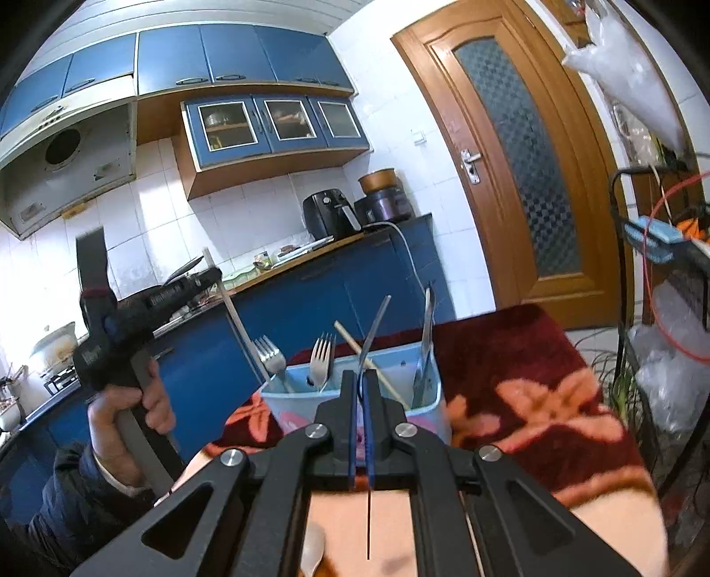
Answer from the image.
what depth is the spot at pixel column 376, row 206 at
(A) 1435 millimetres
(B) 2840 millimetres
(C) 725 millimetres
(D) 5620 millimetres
(A)
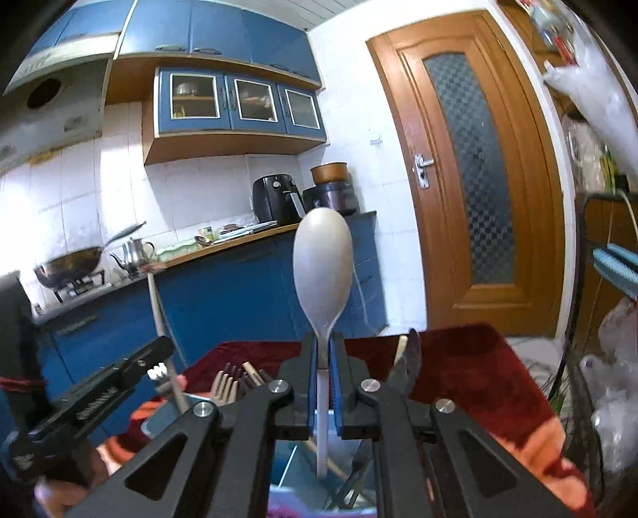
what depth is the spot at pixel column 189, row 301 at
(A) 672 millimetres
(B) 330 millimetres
(A)
